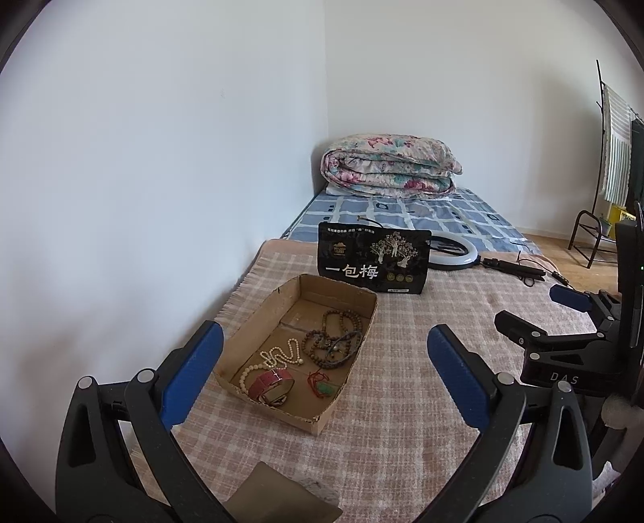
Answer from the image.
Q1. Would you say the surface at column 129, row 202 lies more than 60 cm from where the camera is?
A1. no

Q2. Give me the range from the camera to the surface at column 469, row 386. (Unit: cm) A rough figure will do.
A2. 7 cm

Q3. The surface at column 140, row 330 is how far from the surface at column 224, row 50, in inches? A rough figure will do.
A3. 22 in

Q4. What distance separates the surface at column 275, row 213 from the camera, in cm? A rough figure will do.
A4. 80 cm

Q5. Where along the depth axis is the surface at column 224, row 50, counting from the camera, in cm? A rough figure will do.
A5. 37 cm

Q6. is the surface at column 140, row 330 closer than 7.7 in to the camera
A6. no

